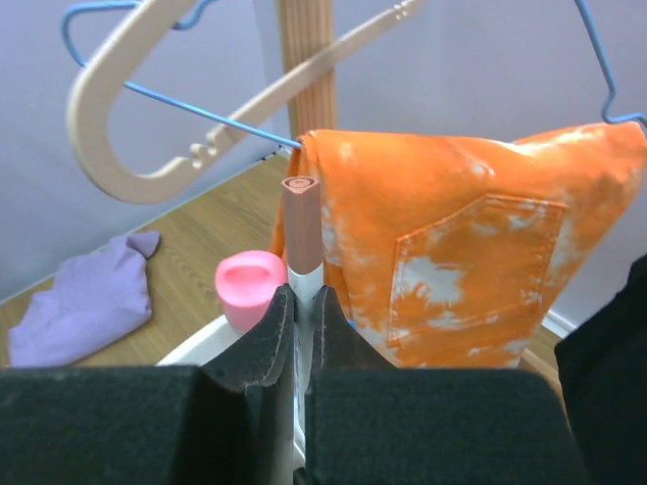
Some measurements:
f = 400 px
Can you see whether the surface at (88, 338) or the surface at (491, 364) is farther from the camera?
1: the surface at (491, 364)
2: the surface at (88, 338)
2
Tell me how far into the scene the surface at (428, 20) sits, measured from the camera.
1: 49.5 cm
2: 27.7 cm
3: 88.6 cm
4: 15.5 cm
1
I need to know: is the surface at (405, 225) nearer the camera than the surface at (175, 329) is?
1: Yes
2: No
1
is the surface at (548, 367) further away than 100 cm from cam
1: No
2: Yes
1
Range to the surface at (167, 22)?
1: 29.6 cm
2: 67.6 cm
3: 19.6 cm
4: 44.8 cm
3
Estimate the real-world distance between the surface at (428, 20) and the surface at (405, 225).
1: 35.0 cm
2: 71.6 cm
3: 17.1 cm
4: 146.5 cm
1
